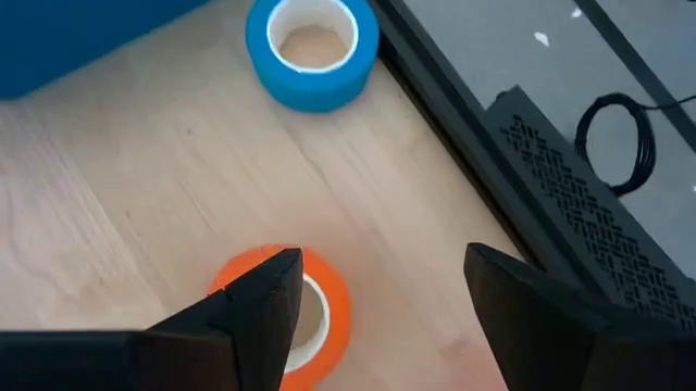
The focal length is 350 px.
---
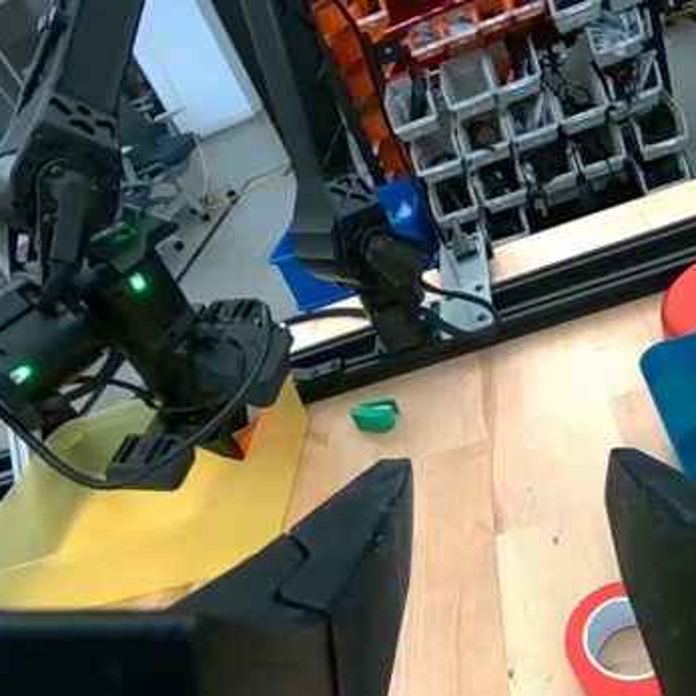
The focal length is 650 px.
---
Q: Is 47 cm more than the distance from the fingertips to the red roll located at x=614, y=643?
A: Yes.
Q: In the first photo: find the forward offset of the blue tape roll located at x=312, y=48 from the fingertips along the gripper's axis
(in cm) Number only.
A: 10.9
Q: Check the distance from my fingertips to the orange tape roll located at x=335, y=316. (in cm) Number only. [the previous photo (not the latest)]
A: 5.0
